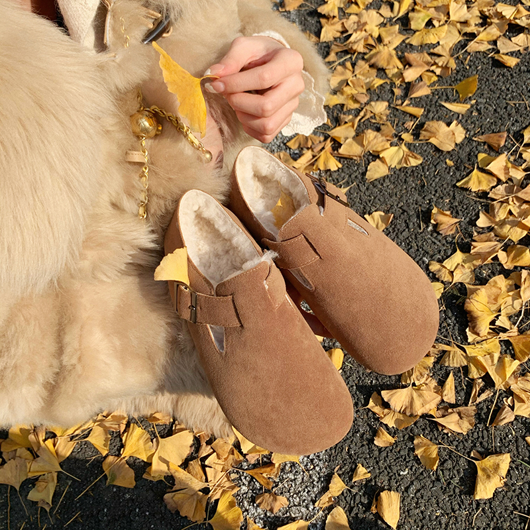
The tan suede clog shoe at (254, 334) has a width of 0.090 m.
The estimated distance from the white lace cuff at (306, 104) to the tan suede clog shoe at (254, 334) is 0.245 m.
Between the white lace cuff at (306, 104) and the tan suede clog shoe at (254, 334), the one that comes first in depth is the tan suede clog shoe.
